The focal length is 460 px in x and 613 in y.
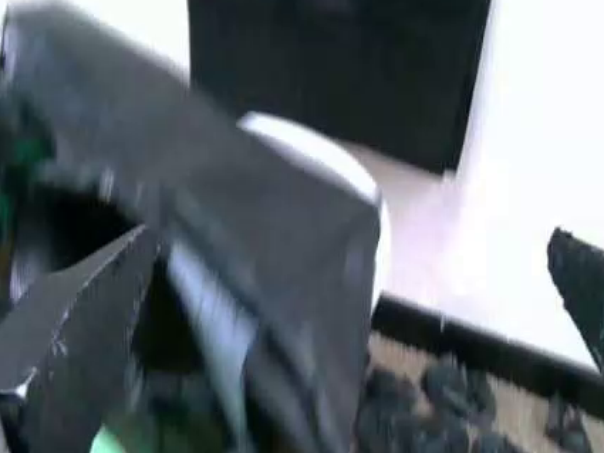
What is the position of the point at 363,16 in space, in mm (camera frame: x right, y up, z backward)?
(60, 155, -455)

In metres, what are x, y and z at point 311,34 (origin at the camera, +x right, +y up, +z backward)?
(0.010, 0.149, -0.481)

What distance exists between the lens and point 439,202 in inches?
21.26

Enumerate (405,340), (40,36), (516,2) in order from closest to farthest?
1. (40,36)
2. (516,2)
3. (405,340)

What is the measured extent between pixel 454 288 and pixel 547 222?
0.125m

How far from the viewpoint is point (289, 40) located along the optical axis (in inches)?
19.36

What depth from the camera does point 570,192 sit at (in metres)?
0.478

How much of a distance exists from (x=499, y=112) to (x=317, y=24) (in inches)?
7.86

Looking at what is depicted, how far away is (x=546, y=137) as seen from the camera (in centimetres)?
46.8

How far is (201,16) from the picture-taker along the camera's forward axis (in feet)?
1.686

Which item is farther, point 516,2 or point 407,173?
point 407,173

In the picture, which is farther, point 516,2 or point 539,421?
point 539,421

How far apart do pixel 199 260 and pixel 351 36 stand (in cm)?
31.0

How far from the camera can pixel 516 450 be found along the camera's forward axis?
530 millimetres

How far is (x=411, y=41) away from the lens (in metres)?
0.446

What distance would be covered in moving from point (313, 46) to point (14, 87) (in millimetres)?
298

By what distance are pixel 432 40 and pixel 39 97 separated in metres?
0.335

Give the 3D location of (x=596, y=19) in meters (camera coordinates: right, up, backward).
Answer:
(0.267, 0.141, -0.418)

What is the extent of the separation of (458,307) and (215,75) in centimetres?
36.7

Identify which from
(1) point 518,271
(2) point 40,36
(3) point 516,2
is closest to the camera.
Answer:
(2) point 40,36

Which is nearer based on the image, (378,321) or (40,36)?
(40,36)

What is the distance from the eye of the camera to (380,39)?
0.456 meters

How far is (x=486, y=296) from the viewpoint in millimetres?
561
